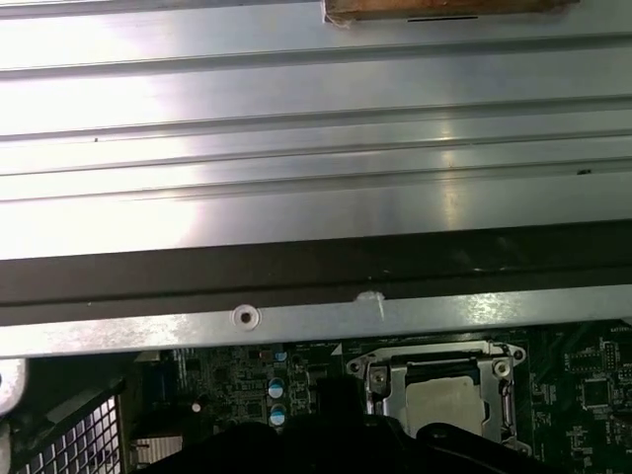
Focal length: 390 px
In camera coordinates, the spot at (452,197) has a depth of 0.251 meters.
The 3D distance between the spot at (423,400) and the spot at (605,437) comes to 0.112 meters.
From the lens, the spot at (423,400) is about 0.214 meters away.
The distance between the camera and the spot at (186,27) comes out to 0.240 meters.
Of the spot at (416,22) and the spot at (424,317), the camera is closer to the spot at (424,317).
